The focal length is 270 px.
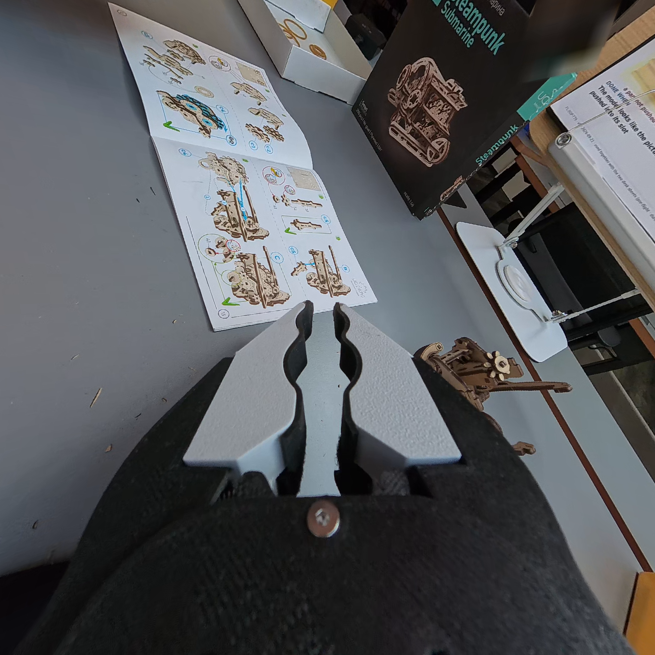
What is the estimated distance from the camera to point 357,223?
0.280 meters

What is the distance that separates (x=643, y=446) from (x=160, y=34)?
4146mm

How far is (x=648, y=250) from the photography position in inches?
9.72

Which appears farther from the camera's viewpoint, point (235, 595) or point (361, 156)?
point (361, 156)

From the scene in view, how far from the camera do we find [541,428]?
296 millimetres

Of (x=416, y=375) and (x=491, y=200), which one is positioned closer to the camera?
(x=416, y=375)

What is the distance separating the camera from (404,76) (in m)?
0.321

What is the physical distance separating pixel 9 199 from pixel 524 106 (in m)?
0.374

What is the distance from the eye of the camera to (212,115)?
22.6cm

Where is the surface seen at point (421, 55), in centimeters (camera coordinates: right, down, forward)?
(10.3, -29.8, 30.1)

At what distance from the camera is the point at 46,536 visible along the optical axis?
9.7 centimetres

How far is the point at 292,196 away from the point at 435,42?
238 millimetres

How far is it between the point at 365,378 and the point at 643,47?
448 mm

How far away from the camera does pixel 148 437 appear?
0.069m

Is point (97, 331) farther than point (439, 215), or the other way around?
point (439, 215)

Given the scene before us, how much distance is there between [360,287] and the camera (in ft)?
0.786

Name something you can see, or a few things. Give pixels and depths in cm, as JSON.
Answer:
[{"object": "model", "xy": [471, 368], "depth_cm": 17.5}]

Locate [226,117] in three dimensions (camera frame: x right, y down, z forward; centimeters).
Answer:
(-8.6, -17.8, 23.3)
